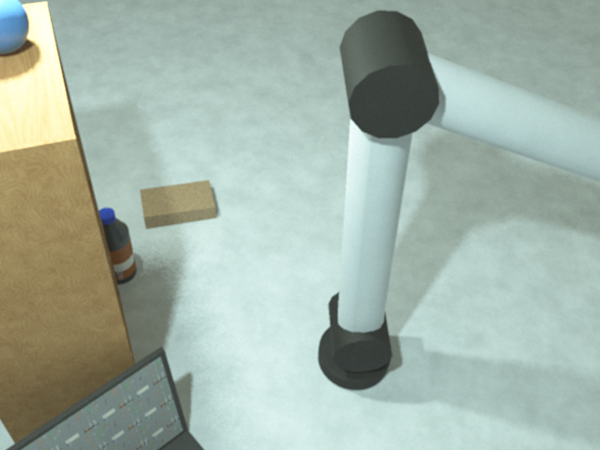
how much behind the bottle @ (119, 246) is the surface at (162, 74)
Answer in cm. Digits only. Answer: 54
Looking at this photo, what's the depth of the surface at (494, 359), in cm? Digits only. Answer: 122
Roughly how far is the box @ (177, 203) from the bottle @ (119, 246) in the actual scene, in cm? Digits only. Answer: 21
